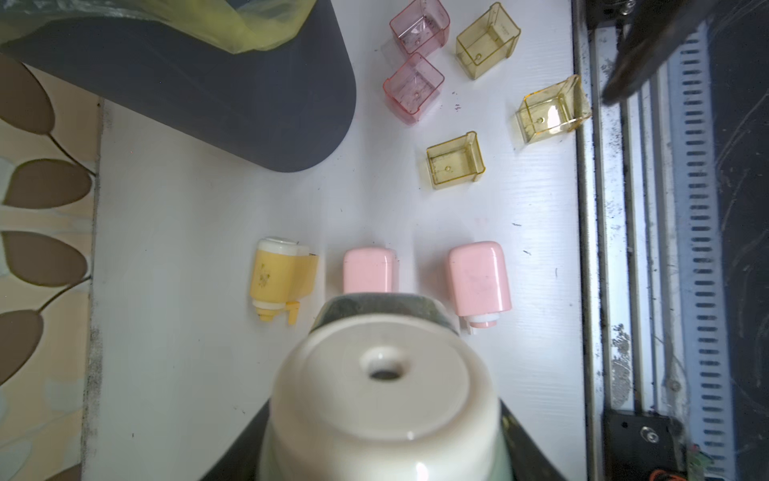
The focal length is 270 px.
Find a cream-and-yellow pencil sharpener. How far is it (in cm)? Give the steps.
Position in the image: (284, 264)
Opposite edges: (277, 314), (289, 240)
Size in the image = √((289 - 277)² + (314 - 240)²) = 75 px
Actual size ≈ 7.8 cm
Depth = focal length × actual size / size in the image = 270 × 7.8 / 75 = 28.1 cm
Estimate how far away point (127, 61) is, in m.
0.146
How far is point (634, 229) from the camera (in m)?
0.301
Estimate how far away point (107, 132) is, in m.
0.433
